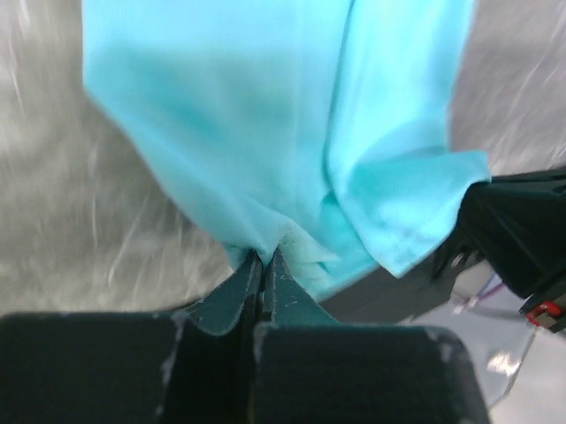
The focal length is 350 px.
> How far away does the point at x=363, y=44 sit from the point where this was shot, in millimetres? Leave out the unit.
204
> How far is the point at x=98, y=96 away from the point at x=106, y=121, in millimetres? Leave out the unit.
11
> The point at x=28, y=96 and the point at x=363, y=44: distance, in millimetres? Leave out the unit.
172
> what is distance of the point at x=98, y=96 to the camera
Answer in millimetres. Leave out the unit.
148
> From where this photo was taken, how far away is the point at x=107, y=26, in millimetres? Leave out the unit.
140
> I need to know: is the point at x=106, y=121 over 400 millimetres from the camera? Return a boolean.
false
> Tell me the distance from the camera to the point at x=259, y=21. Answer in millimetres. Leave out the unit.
171
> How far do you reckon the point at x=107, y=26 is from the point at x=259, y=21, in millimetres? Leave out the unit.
70
